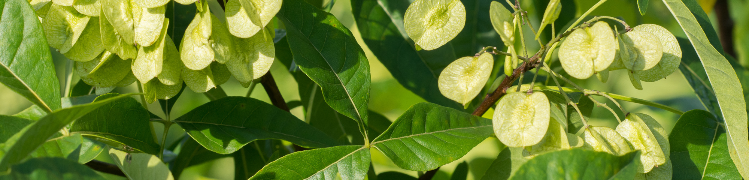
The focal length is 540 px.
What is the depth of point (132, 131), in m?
0.185
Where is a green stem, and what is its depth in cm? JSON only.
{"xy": [614, 97], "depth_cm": 19.8}
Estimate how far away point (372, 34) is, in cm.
25.8
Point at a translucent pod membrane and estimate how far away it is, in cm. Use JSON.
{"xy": [645, 139], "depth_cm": 16.4}
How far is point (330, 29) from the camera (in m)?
0.192
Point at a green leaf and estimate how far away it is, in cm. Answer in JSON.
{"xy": [247, 125], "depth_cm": 20.6}
